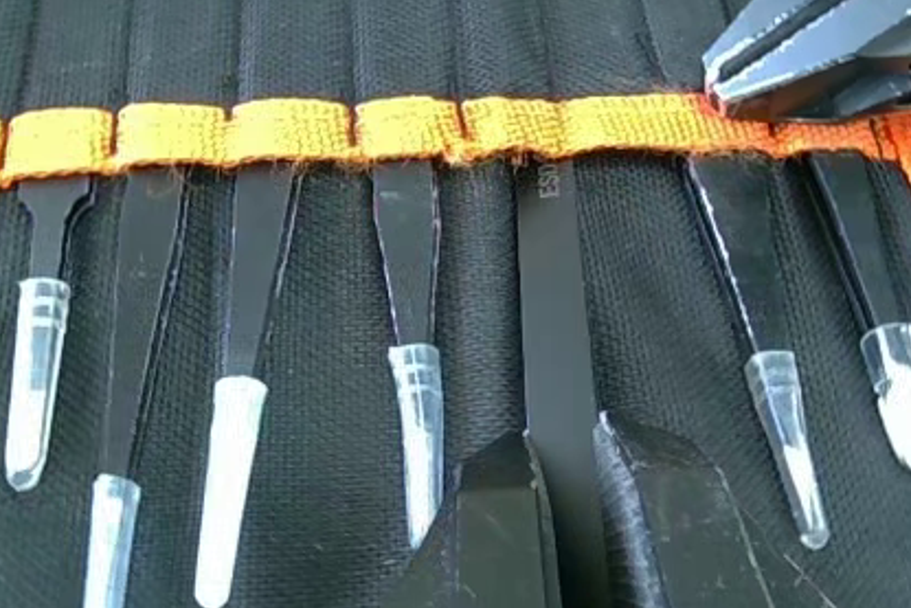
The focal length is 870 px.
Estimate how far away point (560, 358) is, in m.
0.106
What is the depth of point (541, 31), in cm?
13.5
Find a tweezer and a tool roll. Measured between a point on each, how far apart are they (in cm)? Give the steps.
Tweezer: at (736, 220), depth ~ 12.3 cm
Tool roll: at (14, 12), depth ~ 13.0 cm
Gap in the image plane ~ 11.2 cm
Depth gap = 13.0 - 12.3 = 0.7 cm
Straight-line distance = sqrt(gap in the image plane**2 + depth gap**2) = sqrt(11.2**2 + 0.7**2) = 11.2 cm
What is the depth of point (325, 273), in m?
0.116
